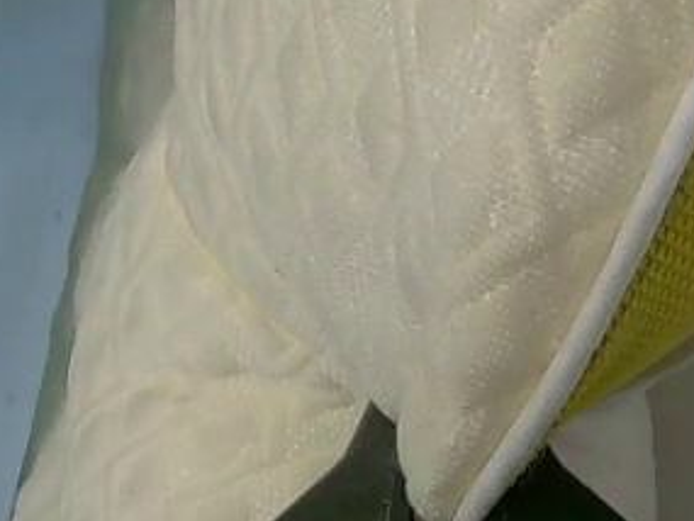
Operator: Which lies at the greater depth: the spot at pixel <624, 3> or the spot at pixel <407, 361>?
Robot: the spot at pixel <407, 361>
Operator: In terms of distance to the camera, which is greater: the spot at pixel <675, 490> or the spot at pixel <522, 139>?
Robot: the spot at pixel <675, 490>
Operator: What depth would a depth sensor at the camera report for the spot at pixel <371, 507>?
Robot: about 0.094 meters
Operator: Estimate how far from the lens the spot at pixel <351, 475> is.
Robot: about 0.103 meters
